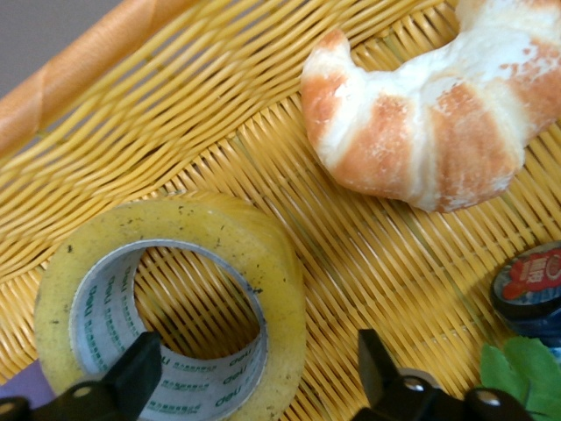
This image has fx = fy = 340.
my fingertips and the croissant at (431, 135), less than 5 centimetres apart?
Nope.
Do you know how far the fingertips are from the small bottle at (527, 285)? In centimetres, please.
Straight-line range from the fingertips to the small bottle at (527, 285): 12.0 centimetres.
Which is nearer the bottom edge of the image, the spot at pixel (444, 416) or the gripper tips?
The spot at pixel (444, 416) is nearer the bottom of the image than the gripper tips.
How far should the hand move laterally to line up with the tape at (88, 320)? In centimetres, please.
The left/right displacement of the tape at (88, 320) relative to the tool tip is 7.3 centimetres left.
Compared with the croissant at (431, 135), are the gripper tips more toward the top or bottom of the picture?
The gripper tips are nearer the bottom of the picture than the croissant at (431, 135).
